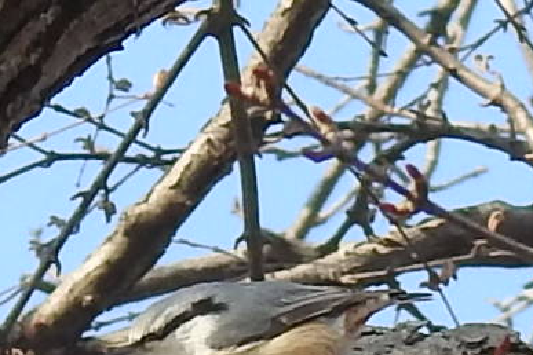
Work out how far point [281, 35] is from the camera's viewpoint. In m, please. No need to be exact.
1.02 m
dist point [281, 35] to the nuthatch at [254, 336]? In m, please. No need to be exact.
0.19 m
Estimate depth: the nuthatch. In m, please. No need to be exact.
0.90 m
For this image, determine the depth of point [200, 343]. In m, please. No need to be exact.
0.91 m
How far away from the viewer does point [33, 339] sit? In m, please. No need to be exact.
1.05 m
